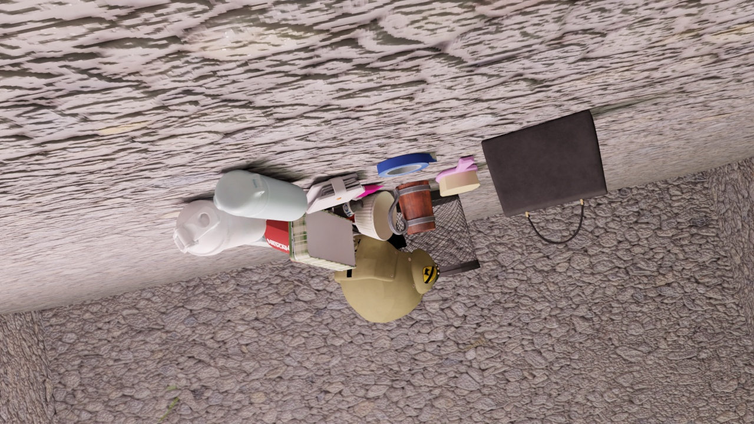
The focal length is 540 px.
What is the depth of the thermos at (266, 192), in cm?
82.8
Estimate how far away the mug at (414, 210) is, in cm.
123.6
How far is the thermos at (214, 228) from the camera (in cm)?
97.1
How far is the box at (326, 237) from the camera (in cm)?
113.5
